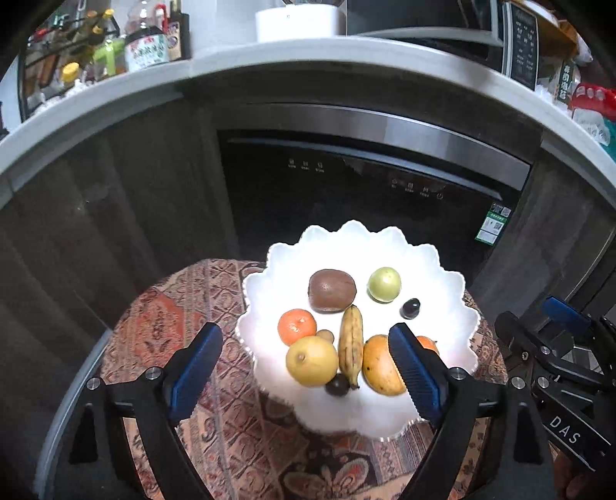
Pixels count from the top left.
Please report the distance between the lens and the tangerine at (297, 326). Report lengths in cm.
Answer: 25.9 centimeters
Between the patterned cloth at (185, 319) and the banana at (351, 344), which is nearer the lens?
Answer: the banana
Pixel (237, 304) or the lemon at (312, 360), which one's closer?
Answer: the lemon at (312, 360)
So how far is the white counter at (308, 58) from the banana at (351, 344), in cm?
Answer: 38.5 centimeters
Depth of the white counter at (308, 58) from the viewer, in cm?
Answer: 24.4 centimeters
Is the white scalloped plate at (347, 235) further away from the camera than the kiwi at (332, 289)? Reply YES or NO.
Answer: YES
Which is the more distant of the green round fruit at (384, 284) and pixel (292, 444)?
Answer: the green round fruit at (384, 284)
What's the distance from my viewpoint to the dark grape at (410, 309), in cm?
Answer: 28.7 centimeters
